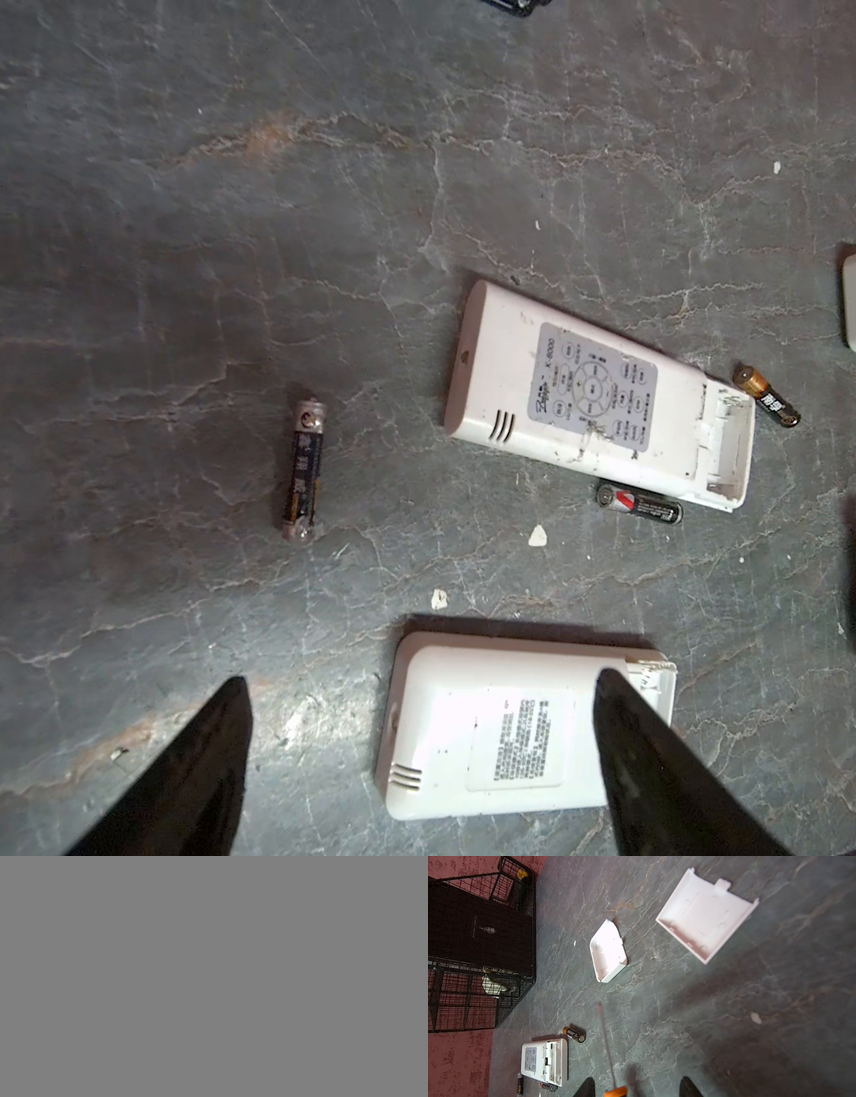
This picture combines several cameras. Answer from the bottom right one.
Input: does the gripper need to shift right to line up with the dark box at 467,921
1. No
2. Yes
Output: 1. No
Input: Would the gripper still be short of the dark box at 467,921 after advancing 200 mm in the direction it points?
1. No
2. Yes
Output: 2. Yes
